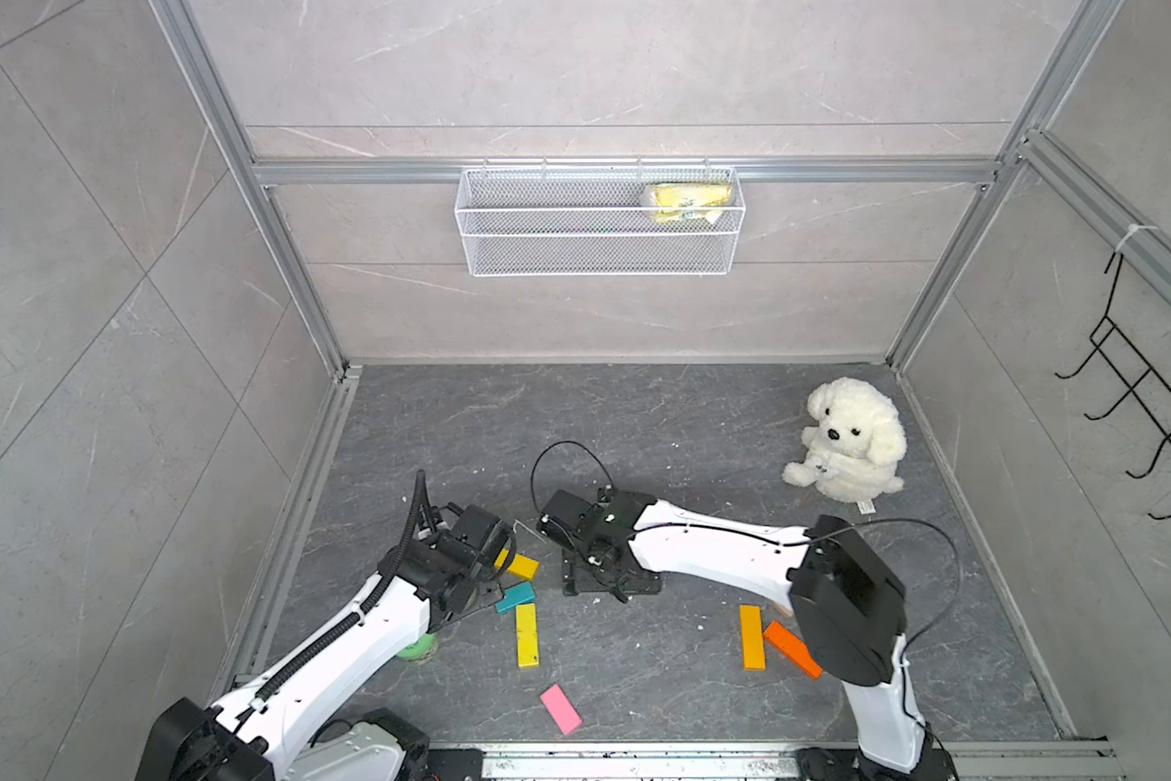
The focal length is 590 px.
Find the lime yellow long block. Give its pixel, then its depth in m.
(527, 629), 0.875 m
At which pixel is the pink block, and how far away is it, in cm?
(569, 720), 79.3 cm
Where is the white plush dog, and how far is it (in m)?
(856, 449), 0.915 m
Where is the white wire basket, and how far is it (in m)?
(640, 222), 0.911 m
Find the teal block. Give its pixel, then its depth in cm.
(522, 595), 91.1 cm
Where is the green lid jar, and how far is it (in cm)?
(425, 645), 82.9 cm
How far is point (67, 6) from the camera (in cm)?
62.8
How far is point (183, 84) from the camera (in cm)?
81.4
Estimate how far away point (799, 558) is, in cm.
51.5
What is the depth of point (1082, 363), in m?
0.82
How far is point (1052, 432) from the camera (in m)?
0.89
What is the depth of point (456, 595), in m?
0.60
